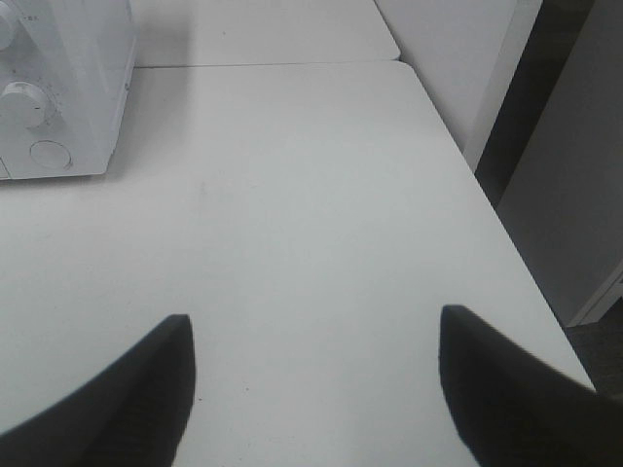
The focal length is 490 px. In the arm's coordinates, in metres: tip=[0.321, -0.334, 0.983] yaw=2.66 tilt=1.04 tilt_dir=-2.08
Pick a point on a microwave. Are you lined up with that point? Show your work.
Microwave: pixel (68, 88)
Going straight down, the gripper lands: below the image
Gap right in the image ≈ -0.203 m
Gap up in the image ≈ 0.318 m
Image right, in the arm's axes = (cos(yaw), sin(yaw)) = (cos(2.66), sin(2.66)) = (-0.886, 0.463)
Image up, in the arm's axes = (-sin(yaw), cos(yaw)) = (-0.463, -0.886)
Move = gap right * image right + gap up * image up = -0.203 * (-0.886, 0.463) + 0.318 * (-0.463, -0.886) = (0.033, -0.376) m
New position = tip + move = (0.321, -0.334) + (0.033, -0.376) = (0.354, -0.710) m
Distance to move = sqrt(0.033^2 + (-0.376)^2) = 0.377 m
Lined up (within 0.02 m)? 0.377 >= 0.02, so no
